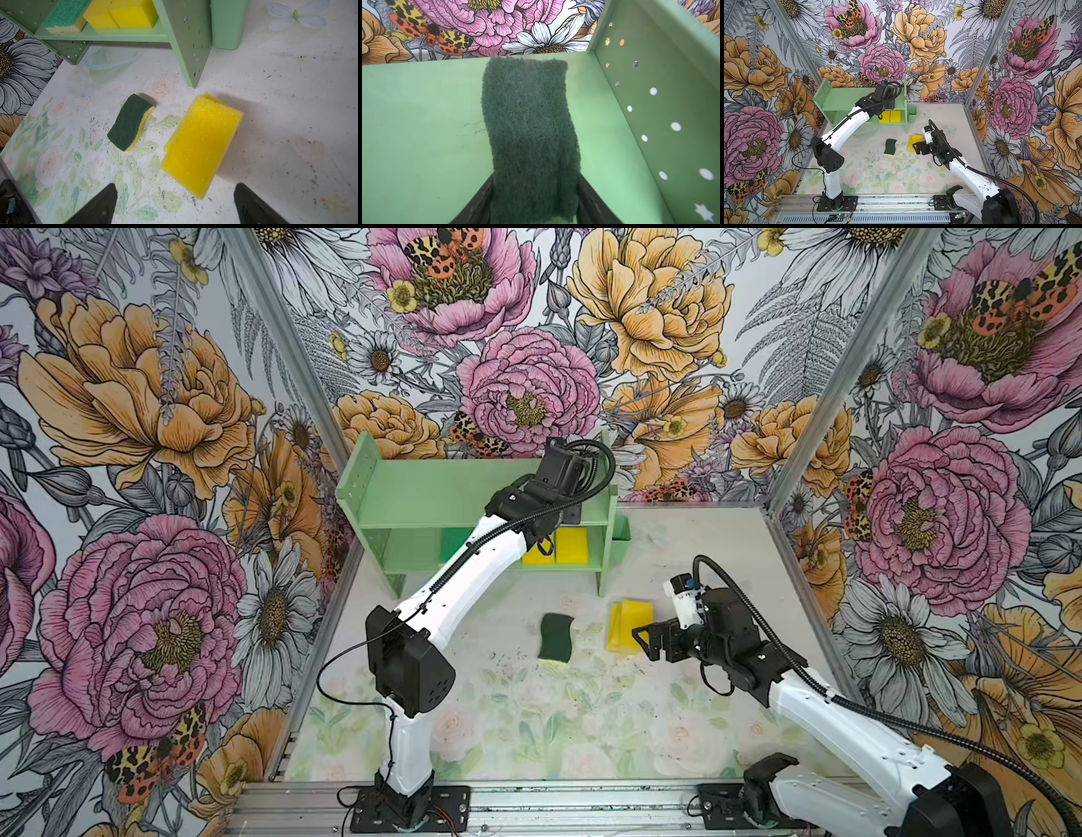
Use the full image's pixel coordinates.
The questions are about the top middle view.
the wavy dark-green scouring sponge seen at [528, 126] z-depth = 0.09 meters
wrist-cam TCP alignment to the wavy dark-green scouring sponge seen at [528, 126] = left by 0.00 meters, then up by 0.04 meters
